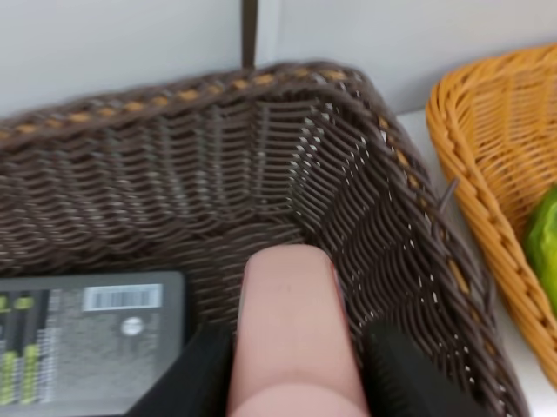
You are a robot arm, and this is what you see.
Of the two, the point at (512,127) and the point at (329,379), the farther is the point at (512,127).
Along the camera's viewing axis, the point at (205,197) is 11.0 inches out.
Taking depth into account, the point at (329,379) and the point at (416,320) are 5.5 inches apart.
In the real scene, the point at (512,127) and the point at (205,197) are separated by 7.4 inches, point to point.
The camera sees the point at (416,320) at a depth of 8.9 inches.
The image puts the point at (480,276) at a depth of 8.2 inches.
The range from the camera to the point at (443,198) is 8.5 inches.
